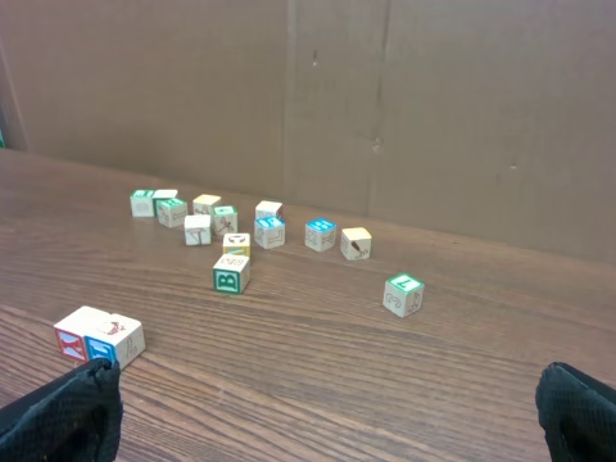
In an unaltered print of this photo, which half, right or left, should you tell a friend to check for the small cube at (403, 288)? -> right
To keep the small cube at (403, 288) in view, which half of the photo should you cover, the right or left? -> left
